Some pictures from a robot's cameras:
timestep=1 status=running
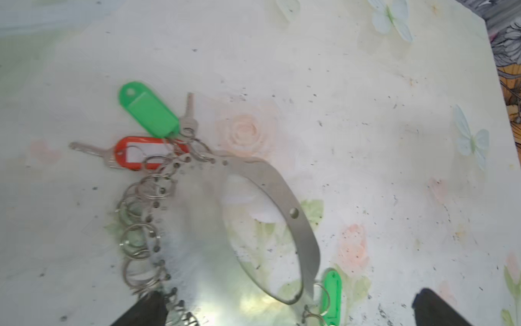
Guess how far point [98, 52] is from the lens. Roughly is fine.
20 cm.
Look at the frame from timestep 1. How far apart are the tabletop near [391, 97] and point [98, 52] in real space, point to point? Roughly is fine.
32 cm.
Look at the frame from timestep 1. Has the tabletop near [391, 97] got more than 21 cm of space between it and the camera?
Yes.
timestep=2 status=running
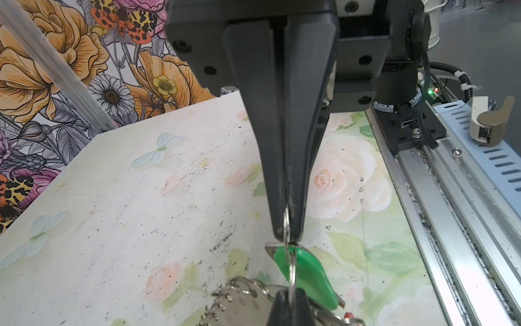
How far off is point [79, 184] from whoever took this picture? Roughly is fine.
60 cm.
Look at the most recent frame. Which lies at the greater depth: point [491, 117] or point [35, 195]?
Point [35, 195].
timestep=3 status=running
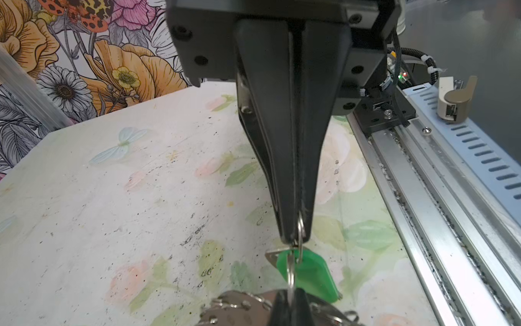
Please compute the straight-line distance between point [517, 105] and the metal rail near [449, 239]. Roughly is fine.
20 cm.
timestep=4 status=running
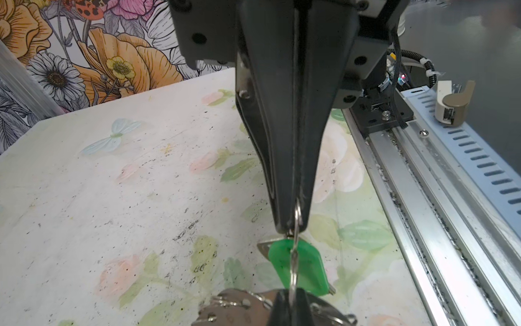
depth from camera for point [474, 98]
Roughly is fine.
30 cm.
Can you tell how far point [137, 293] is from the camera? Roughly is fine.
27 cm.
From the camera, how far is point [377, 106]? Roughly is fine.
34 cm.
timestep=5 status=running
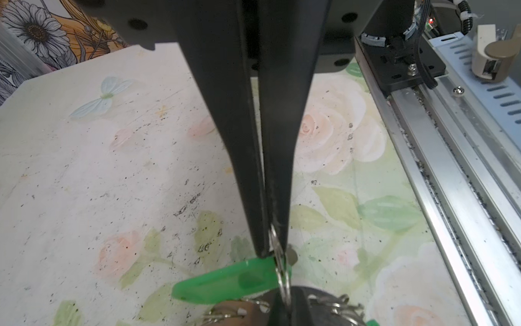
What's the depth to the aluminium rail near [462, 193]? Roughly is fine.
19 cm.
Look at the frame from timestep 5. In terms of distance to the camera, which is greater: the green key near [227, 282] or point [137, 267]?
Point [137, 267].
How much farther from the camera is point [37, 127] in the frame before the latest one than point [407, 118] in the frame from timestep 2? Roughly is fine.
35 cm.
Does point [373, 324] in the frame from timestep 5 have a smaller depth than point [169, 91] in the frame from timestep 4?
Yes.
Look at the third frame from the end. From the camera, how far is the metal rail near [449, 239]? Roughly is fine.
20 cm.
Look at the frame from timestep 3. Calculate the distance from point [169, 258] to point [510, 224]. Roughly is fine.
33 cm.
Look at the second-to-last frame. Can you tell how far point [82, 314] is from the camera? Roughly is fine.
27 cm.
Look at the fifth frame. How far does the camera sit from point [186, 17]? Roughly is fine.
7 cm.
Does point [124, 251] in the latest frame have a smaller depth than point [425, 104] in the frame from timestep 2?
Yes.
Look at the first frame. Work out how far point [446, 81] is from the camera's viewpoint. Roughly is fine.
40 cm.
